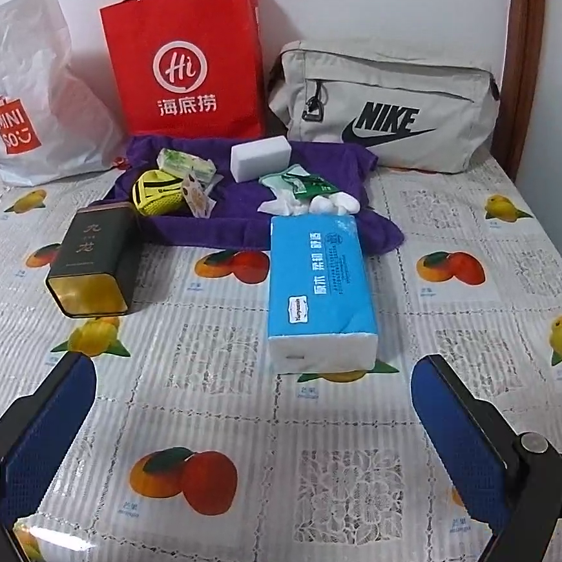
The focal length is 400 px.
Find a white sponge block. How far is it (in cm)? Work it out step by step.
Location: (254, 159)
Edge pixels: (231, 165), (290, 151)
Apparent size = sqrt((290 - 231)**2 + (165 - 151)**2) = 61 px
Actual size ~ 8.6 cm
Distance = focal length * actual size / apparent size = 400 * 8.6 / 61 = 56.4 cm
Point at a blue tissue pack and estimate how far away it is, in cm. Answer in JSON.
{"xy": [323, 329], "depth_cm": 29.9}
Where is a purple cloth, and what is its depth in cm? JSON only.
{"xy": [237, 223], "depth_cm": 44.6}
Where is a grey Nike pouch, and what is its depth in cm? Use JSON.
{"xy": [420, 110], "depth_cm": 53.0}
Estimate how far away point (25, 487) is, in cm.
6.4
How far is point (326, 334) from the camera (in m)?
0.30
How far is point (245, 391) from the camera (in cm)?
32.2
